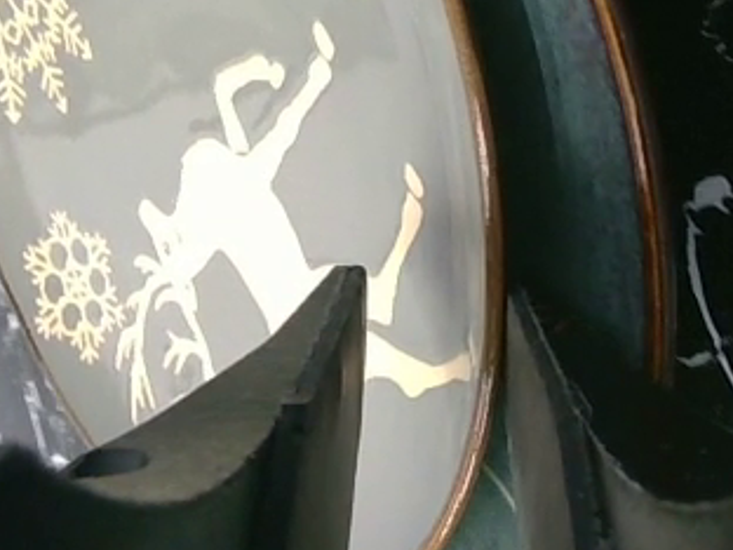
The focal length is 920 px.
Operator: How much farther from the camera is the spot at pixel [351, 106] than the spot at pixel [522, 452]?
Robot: 37mm
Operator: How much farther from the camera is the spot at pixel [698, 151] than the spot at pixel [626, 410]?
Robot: 42mm
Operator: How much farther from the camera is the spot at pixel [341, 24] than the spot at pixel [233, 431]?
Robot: 64mm
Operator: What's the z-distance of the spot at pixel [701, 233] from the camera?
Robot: 135mm
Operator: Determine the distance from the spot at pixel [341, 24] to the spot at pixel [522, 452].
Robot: 75mm
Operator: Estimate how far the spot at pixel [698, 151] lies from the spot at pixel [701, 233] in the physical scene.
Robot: 13mm
